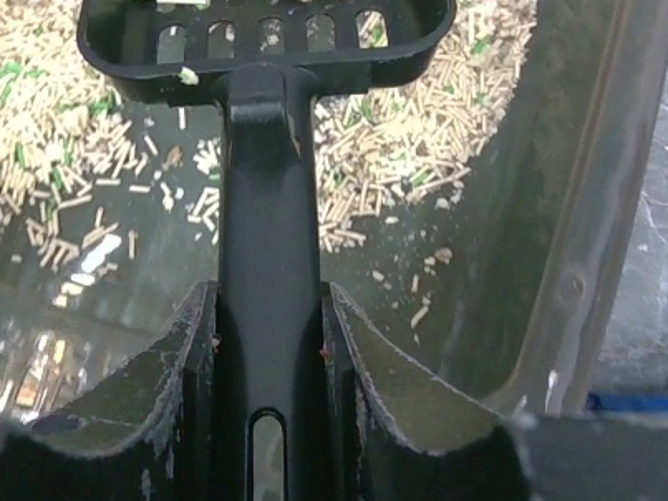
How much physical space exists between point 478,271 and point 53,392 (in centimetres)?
15.6

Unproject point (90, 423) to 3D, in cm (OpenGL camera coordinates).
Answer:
(-2.9, -2.1, -7.5)

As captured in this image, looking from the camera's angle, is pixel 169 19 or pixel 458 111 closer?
pixel 169 19

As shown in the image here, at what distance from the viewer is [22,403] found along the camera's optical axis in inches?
6.58

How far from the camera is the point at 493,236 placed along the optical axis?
9.91 inches

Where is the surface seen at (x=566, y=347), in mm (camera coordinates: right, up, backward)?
(60, -25, -174)

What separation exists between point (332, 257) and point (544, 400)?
0.328ft

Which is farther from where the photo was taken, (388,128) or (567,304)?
(388,128)

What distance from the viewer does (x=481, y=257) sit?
0.252 meters

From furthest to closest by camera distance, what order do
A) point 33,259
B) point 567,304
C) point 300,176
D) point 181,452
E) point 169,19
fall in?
point 33,259 → point 169,19 → point 567,304 → point 300,176 → point 181,452

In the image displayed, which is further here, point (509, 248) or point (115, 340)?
point (509, 248)

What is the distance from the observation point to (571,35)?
0.234m

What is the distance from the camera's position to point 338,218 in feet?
0.820

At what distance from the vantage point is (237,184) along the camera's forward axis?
0.479ft

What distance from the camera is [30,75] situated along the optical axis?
0.772ft

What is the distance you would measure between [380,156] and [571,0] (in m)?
0.089

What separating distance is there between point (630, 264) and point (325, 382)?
188mm

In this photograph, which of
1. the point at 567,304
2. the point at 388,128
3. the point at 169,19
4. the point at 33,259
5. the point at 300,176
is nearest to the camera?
the point at 300,176

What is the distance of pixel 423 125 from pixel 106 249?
130mm

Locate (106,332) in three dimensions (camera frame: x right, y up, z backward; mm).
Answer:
(-62, -23, -174)

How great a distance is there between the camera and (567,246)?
0.175 metres

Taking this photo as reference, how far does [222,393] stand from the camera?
0.122m

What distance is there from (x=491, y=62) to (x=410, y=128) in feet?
0.135
